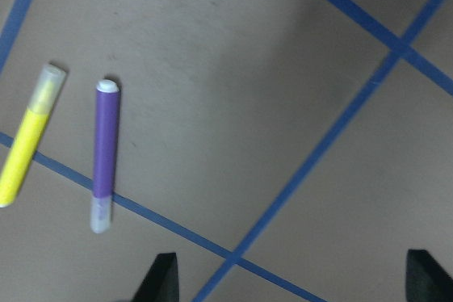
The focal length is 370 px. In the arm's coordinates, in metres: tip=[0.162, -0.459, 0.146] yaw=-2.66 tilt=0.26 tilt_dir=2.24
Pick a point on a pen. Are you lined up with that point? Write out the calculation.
Pen: at (51, 79)
Spot straight below the gripper: (266, 127)
Error right in the image ≈ -0.155 m
Error up in the image ≈ 0.048 m
Image right, in the arm's axes = (cos(yaw), sin(yaw)) = (cos(-2.66), sin(-2.66)) = (-0.886, -0.463)
Image up, in the arm's axes = (-sin(yaw), cos(yaw)) = (0.463, -0.886)
Move = error right × image right + error up × image up = -0.155 × (-0.886, -0.463) + 0.048 × (0.463, -0.886) = (0.160, 0.029) m
New position = tip + move = (0.162, -0.459) + (0.160, 0.029) = (0.322, -0.430) m
Length of the move = √(0.160² + 0.029²) = 0.163 m
Lined up (within 0.02 m)? 0.163 ≥ 0.02, so no
